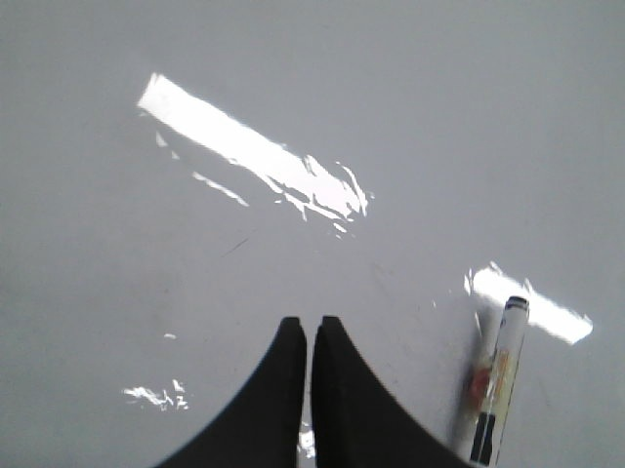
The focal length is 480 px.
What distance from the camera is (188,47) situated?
10.68 inches

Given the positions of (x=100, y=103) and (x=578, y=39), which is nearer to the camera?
(x=100, y=103)

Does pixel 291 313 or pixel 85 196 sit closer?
pixel 85 196

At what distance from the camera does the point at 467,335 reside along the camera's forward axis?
34.5 centimetres

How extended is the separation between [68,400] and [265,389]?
174 mm

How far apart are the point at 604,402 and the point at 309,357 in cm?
43.0

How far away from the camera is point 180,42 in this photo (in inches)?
10.58

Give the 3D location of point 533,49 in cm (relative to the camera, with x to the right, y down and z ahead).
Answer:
(19.5, -14.6, 42.9)

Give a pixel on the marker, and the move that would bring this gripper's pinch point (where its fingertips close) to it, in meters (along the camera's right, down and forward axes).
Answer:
(498, 390), offset (0.119, 0.080, 0.195)

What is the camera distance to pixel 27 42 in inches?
9.03

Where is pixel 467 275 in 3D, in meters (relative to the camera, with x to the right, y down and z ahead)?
(0.114, 0.045, 0.358)

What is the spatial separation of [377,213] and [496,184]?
12.6 centimetres

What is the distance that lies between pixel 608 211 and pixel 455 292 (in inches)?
8.78

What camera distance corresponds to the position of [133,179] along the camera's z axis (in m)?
0.251

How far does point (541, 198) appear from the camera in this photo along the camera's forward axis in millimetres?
418

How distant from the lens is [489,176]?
38.9cm

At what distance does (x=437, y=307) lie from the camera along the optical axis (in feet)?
1.103

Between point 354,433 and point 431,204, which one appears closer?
point 354,433
